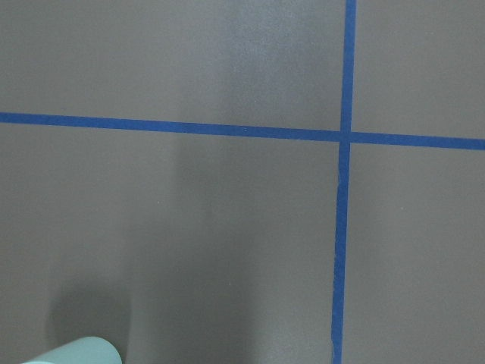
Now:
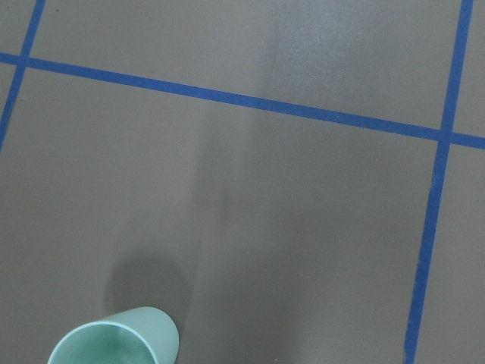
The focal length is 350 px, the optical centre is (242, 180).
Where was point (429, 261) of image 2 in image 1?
[344, 254]
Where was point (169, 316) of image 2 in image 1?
[111, 342]
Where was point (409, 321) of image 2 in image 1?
[333, 312]
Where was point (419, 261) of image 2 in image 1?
[335, 255]
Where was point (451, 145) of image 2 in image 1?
[351, 144]
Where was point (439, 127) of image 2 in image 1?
[339, 129]
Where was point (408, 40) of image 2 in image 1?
[302, 50]
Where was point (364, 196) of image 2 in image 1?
[279, 202]
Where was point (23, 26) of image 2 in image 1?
out of view
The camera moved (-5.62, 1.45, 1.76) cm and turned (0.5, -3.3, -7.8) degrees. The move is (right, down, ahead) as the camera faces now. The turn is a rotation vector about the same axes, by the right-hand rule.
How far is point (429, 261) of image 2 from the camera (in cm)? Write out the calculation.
Same point in image 1: (344, 254)
Lens distortion: small
Without the rotation = (344, 254) rotated by (-0.5, 3.3, 7.8) degrees = (355, 273)
Shift in x = 355 - 429 = -74 px
Pixels from centre = 355 - 242 = 113 px
Depth = (focal length · move right - pixels from centre · move ahead) / shift = (350 · (-5.62) - 113 · 1.76) / (-74) = (-1967 - 198.88) / (-74) = -2165.88 / (-74) = 29.3 cm
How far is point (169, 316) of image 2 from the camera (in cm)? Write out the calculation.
Same point in image 1: (111, 342)
Lens distortion: small
Without the rotation = (111, 342) rotated by (-0.5, 3.3, 7.8) degrees = (113, 325)
Shift in x = 113 - 169 = -56 px
Pixels from centre = 113 - 242 = -129 px
Depth = (focal length · move right - pixels from centre · move ahead) / shift = (350 · (-5.62) - (-129) · 1.76) / (-56) = (-1967 - (-227.04)) / (-56) = -1739.96 / (-56) = 31.1 cm
